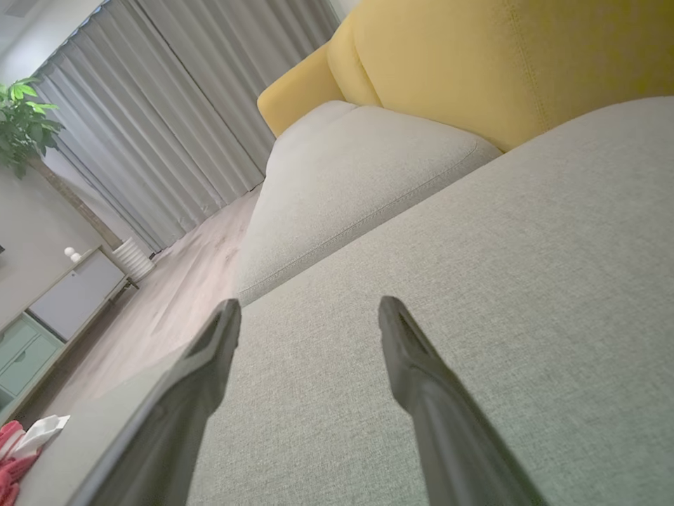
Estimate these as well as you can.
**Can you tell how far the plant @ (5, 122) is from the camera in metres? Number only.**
2.56

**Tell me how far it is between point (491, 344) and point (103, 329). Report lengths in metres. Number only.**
3.01

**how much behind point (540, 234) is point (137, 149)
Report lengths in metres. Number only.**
3.27

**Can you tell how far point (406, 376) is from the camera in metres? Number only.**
0.09

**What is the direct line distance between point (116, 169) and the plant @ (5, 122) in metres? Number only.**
1.09

